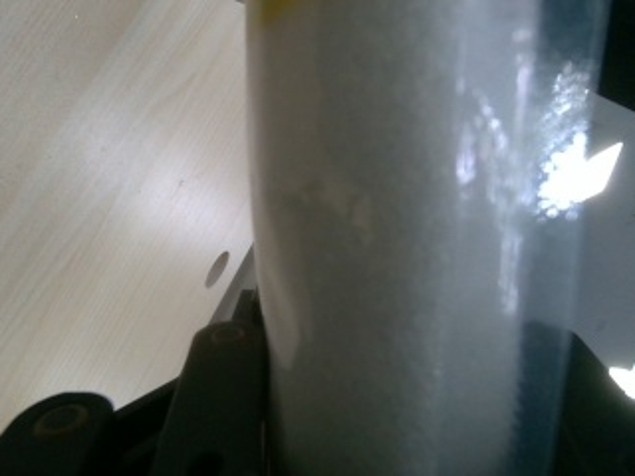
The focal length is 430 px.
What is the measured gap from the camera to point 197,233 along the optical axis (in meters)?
0.433

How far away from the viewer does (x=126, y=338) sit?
1.291 ft

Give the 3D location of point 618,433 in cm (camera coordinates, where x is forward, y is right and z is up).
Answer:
(6.1, 4.3, -2.8)

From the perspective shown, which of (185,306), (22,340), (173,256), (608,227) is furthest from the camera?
(608,227)

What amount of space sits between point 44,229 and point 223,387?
212 millimetres

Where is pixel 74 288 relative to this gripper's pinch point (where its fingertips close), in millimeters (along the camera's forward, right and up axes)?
(171, -169, -27)

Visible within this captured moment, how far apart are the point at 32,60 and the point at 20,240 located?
9.1 centimetres

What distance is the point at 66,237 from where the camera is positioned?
0.250 m

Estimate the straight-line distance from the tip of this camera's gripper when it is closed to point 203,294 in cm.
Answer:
46.5

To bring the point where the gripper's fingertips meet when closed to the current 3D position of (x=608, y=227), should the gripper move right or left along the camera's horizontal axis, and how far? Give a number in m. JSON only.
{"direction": "right", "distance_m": 1.557}

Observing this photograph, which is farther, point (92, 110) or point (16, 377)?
point (16, 377)

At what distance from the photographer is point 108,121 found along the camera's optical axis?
237mm

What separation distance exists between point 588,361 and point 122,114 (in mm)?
249

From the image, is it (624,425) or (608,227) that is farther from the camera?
(608,227)

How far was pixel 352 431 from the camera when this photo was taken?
0.063 meters

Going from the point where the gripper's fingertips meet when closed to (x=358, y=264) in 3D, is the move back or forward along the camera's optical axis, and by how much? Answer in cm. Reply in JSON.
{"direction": "back", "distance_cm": 5.3}

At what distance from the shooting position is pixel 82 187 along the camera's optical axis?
0.243 metres

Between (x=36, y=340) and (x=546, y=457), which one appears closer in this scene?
(x=546, y=457)

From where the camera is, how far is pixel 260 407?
64 mm

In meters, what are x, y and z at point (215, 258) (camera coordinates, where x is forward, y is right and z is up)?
(0.520, -0.122, -0.025)

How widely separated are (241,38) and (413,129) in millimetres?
314

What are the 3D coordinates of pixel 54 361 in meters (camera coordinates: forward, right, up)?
(0.300, -0.183, -0.087)

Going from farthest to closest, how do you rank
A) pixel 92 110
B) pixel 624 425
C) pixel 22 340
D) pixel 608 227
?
pixel 608 227
pixel 22 340
pixel 92 110
pixel 624 425

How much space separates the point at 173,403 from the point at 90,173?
218 mm

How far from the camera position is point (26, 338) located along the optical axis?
258mm

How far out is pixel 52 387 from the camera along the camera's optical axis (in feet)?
1.033

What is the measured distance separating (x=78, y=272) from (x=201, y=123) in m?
0.141
